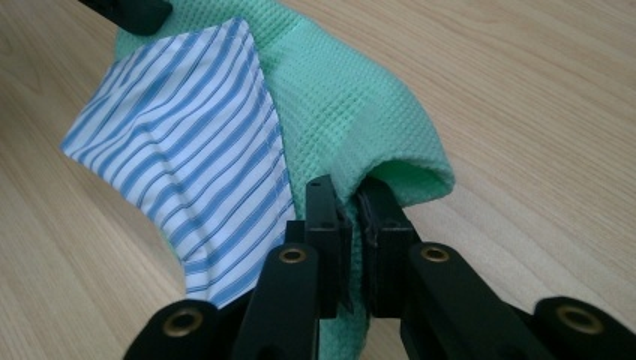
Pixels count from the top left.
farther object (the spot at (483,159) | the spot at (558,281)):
The spot at (483,159).
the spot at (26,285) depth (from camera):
162 millimetres.
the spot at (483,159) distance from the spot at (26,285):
240 millimetres.
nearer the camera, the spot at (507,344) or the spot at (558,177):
The spot at (507,344).
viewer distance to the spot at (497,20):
205 millimetres.
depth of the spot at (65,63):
219 millimetres.
